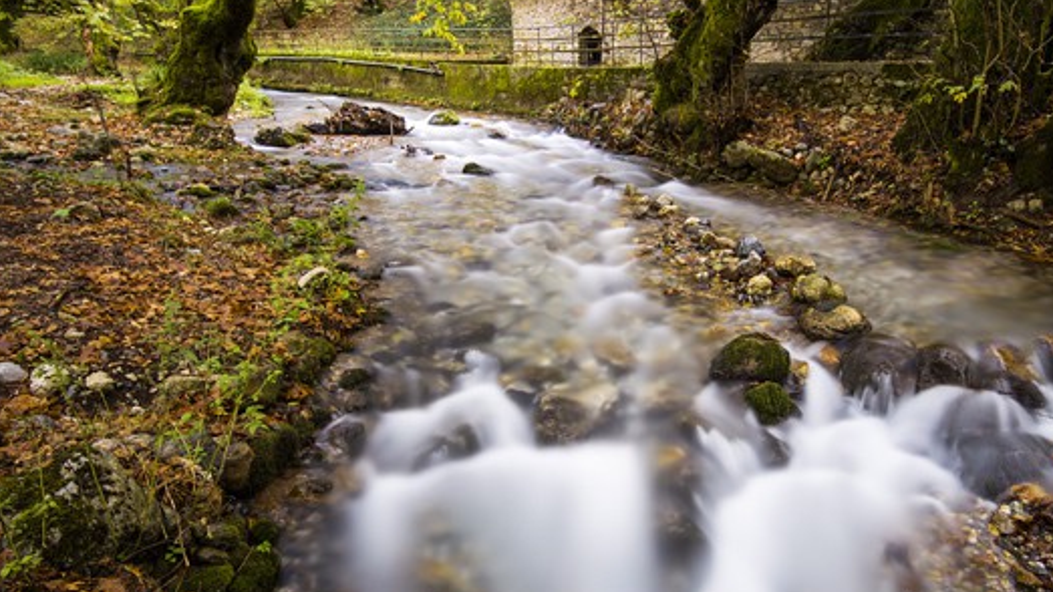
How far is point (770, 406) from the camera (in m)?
4.332
